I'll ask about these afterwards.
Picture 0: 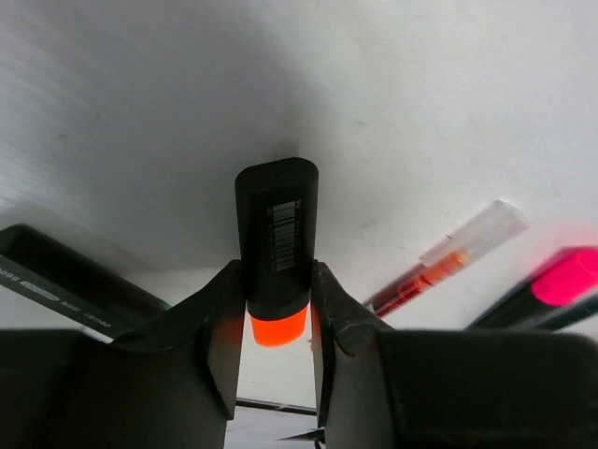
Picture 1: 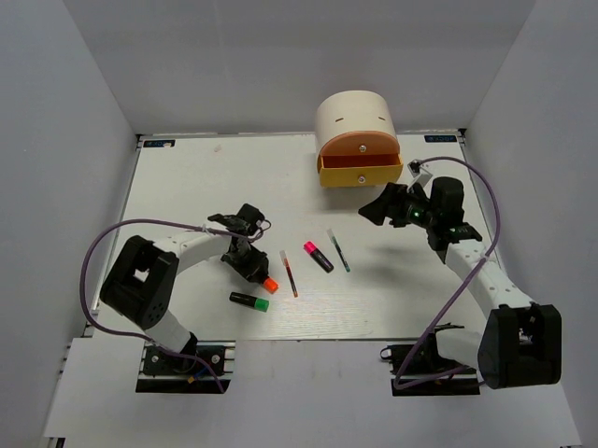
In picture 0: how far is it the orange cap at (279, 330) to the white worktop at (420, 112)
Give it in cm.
10 centimeters
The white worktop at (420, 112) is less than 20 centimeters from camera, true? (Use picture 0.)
yes
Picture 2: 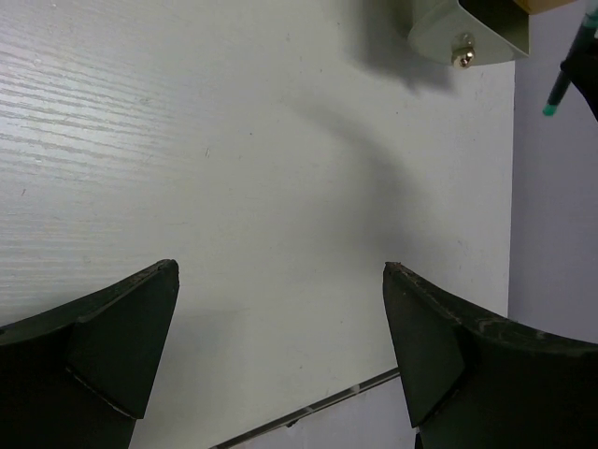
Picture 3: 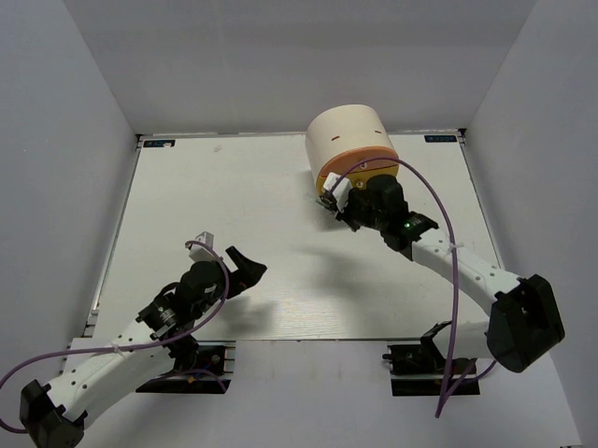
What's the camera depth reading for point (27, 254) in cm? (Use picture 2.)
18 centimeters
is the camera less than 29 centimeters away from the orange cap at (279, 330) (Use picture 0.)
yes
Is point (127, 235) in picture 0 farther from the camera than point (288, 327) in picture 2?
no
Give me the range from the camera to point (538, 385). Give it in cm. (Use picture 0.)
3 centimeters
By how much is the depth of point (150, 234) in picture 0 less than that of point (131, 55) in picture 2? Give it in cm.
8 centimeters
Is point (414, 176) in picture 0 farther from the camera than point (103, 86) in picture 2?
no
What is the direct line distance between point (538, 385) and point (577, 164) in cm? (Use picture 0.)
14 centimeters
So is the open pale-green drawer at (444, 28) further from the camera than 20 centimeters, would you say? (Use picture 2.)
yes
